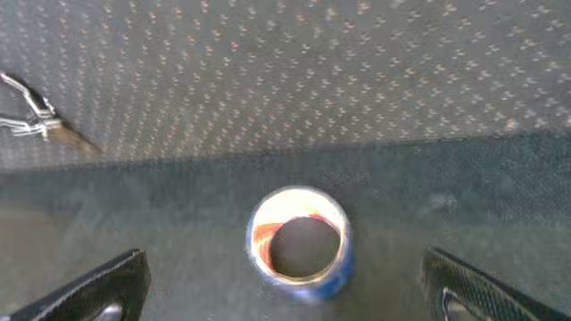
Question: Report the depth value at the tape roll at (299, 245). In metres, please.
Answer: 0.308

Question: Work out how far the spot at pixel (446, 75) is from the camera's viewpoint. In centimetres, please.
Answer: 26.5

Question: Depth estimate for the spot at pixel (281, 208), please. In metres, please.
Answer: 0.301

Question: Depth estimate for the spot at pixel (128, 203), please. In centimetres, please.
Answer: 40.1

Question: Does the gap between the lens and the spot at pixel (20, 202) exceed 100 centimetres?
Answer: No.

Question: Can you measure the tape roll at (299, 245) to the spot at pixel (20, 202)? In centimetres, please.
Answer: 46.9

